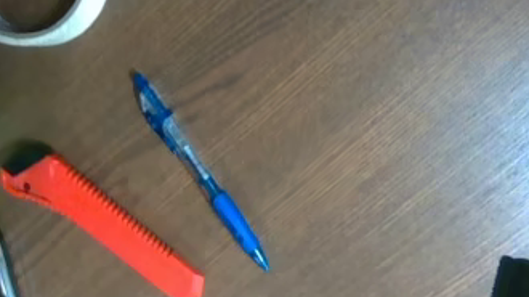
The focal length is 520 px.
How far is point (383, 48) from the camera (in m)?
0.31
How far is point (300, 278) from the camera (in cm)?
32.7
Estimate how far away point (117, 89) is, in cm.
32.7
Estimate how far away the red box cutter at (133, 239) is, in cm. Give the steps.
True span ≈ 14.6 cm
Edge pixels: (11, 159), (203, 285)
Span in pixels = √((203 − 11)² + (285 − 159)²) = 230 px
Distance from the camera = focal length × true span ÷ span in pixels = 520 × 14.6 ÷ 230 = 33.0 cm
